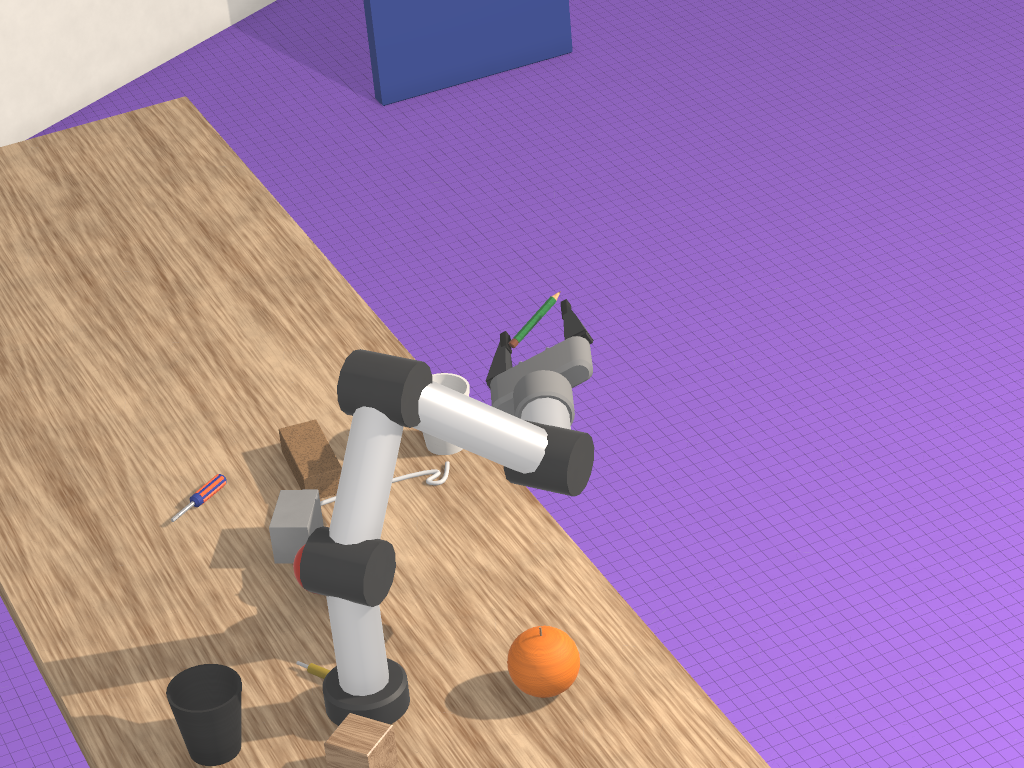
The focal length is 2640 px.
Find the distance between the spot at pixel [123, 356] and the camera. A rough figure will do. 3.3 m
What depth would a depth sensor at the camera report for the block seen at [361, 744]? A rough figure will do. 2.6 m
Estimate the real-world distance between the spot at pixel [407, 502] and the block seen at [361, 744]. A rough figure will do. 0.5 m
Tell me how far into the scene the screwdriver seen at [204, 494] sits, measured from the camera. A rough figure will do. 3.0 m
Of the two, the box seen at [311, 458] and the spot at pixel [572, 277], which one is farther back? the spot at pixel [572, 277]
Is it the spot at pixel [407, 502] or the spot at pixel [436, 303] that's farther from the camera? the spot at pixel [436, 303]
